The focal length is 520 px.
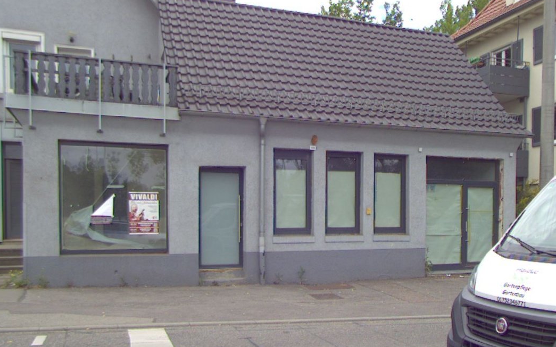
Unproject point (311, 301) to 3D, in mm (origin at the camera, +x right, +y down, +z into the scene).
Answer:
(587, 2154, 9012)

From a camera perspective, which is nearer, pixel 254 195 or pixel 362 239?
pixel 254 195

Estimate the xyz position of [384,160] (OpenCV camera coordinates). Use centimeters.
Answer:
(262, -29, 1286)

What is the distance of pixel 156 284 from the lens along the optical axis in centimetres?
1017

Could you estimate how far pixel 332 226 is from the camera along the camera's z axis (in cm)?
1229

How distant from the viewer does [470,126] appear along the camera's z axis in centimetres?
1307

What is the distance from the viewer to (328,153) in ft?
40.5

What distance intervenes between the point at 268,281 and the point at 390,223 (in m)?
3.61

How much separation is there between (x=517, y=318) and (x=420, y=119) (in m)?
9.58

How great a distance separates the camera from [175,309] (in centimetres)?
791

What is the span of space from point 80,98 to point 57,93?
40cm

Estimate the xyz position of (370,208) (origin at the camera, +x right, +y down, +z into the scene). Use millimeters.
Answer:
(2236, 808, 12649)

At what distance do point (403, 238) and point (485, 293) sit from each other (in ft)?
28.8

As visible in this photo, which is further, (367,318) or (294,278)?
(294,278)

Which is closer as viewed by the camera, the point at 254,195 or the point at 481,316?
the point at 481,316

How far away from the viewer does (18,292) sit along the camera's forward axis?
28.6 ft

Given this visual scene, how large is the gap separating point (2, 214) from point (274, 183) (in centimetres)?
747

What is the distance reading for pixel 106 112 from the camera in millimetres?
10508

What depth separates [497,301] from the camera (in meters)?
4.01

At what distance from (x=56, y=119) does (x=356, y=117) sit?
20.7ft

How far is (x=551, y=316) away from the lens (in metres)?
3.50

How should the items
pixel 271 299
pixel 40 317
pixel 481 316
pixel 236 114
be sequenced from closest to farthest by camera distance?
1. pixel 481 316
2. pixel 40 317
3. pixel 271 299
4. pixel 236 114

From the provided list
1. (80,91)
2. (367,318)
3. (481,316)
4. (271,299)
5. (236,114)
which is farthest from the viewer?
(236,114)
